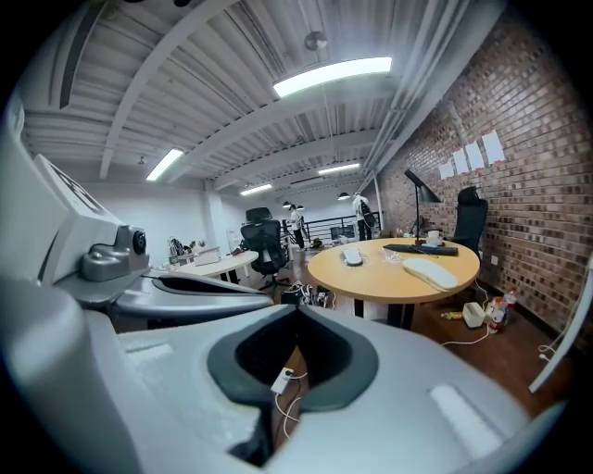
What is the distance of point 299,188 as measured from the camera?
5.310 metres

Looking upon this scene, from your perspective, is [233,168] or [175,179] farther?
[233,168]

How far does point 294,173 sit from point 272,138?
2349 millimetres

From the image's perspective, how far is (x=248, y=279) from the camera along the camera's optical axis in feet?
9.485

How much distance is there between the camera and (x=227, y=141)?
208.1 centimetres

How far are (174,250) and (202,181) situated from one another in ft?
8.226

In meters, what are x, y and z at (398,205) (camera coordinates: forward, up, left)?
(3.305, 0.815, -2.766)

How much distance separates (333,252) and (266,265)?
3.596ft

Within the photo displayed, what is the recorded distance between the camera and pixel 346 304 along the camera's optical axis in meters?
1.540

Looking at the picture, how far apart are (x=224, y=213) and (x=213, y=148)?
9.526 feet

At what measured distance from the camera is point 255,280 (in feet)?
8.984

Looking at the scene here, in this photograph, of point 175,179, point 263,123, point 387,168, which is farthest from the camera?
point 387,168

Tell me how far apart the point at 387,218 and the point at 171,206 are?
6.585 m

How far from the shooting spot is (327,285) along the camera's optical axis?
55.3 centimetres

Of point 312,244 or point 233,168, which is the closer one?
point 233,168

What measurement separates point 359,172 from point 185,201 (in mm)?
5973

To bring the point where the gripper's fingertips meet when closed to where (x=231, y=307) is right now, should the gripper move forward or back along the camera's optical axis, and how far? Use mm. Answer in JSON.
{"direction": "back", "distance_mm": 23}

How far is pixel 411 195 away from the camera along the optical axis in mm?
2532

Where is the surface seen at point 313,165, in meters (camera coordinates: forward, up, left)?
(4.668, 2.518, -0.565)

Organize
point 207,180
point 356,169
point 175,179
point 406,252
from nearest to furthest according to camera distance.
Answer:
point 406,252, point 175,179, point 207,180, point 356,169

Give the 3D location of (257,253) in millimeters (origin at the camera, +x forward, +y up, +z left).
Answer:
(1597, -206, 477)

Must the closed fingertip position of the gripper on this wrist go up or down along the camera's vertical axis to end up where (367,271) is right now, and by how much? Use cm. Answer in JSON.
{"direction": "down", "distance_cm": 11.2}

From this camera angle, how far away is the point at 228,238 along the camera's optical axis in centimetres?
484.0

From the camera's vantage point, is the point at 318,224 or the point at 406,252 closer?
the point at 406,252

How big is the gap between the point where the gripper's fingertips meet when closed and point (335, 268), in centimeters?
64.9

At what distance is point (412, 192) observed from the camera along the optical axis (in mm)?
2476

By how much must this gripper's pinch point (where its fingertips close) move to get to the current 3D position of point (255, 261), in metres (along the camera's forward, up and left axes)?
(1.781, -0.308, 0.586)
